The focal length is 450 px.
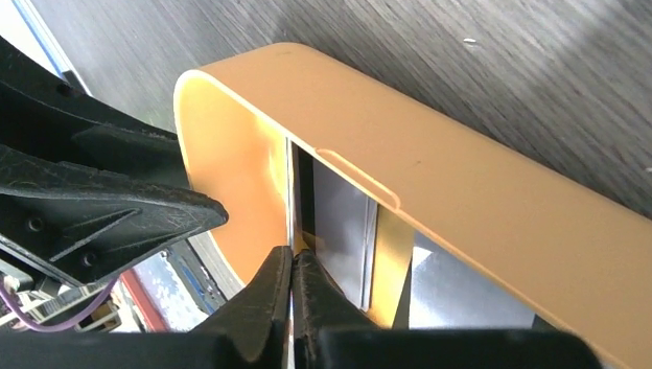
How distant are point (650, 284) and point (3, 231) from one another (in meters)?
0.20

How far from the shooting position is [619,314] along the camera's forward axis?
0.07 m

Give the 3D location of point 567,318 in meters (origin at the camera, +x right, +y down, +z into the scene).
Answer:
(0.038, 0.021, 0.072)

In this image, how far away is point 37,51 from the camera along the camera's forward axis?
2.015 ft

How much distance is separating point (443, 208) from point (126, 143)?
0.15 meters

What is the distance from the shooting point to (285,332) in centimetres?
7.8

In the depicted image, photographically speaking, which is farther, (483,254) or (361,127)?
(361,127)

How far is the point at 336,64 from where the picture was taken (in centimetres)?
14.1

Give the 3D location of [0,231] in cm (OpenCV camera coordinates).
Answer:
(-12.8, 1.8, 16.9)

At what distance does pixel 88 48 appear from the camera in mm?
398

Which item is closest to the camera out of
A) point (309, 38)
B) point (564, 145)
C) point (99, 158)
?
point (564, 145)

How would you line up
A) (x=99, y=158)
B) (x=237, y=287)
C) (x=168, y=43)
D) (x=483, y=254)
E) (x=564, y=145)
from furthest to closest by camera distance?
(x=237, y=287) → (x=168, y=43) → (x=99, y=158) → (x=564, y=145) → (x=483, y=254)

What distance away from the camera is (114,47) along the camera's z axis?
1.108ft

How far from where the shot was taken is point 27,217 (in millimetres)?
179

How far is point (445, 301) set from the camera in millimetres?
135

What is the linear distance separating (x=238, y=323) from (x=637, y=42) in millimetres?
90

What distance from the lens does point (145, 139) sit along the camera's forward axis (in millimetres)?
195

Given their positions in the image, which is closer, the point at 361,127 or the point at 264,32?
the point at 361,127

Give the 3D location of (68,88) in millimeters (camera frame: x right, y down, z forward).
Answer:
(-114, -42, 194)

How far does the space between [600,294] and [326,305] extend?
0.159 feet

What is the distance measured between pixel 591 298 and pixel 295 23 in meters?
0.12

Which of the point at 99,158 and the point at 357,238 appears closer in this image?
the point at 357,238

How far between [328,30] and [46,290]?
0.17 metres
